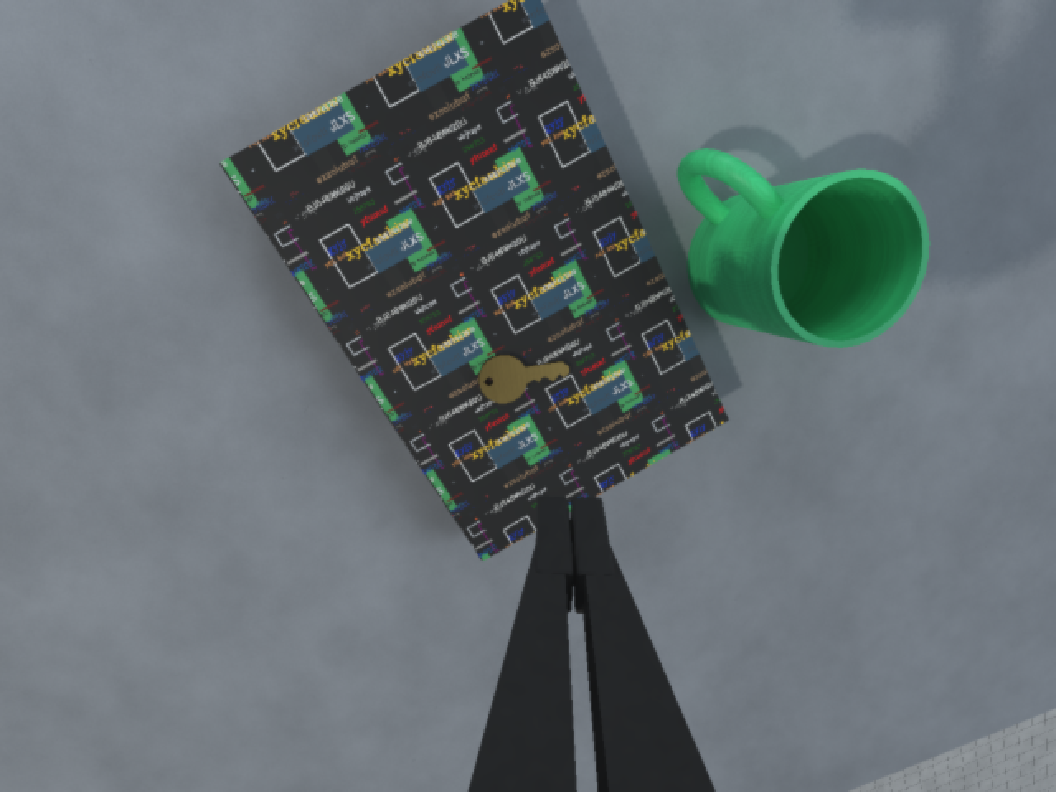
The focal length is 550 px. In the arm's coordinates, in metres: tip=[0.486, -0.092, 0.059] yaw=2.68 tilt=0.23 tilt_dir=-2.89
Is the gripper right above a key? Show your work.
Key: at (513, 377)
Where the gripper would land: (513, 402)
Error right in the picture ≈ -0.001 m
Error up in the picture ≈ 0.013 m
Picture right, in the arm's axes = (cos(yaw), sin(yaw)) = (cos(2.68), sin(2.68)) = (-0.895, 0.445)
Picture up, in the arm's axes = (-sin(yaw), cos(yaw)) = (-0.445, -0.895)
Move = error right × picture right + error up × picture up = -0.001 × (-0.895, 0.445) + 0.013 × (-0.445, -0.895) = (-0.005, -0.012) m
Target = tip + move = (0.486, -0.092) + (-0.005, -0.012) = (0.481, -0.104) m
Distance to move = √((-0.005)² + (-0.012)²) = 0.013 m
Lined up (within 0.02 m)? 0.013 < 0.02, so yes
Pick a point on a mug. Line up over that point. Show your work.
Mug: at (824, 258)
Where the gripper would land: (513, 402)
Error right in the picture ≈ 0.158 m
Error up in the picture ≈ 0.069 m
Picture right, in the arm's axes = (cos(yaw), sin(yaw)) = (cos(2.68), sin(2.68)) = (-0.895, 0.445)
Picture up, in the arm's axes = (-sin(yaw), cos(yaw)) = (-0.445, -0.895)
Move = error right × picture right + error up × picture up = 0.158 × (-0.895, 0.445) + 0.069 × (-0.445, -0.895) = (-0.172, 0.009) m
Target = tip + move = (0.486, -0.092) + (-0.172, 0.009) = (0.314, -0.083) m
Distance to move = √((-0.172)² + 0.009²) = 0.172 m
Lined up to begin with (within 0.02 m)? 0.172 ≥ 0.02, so no
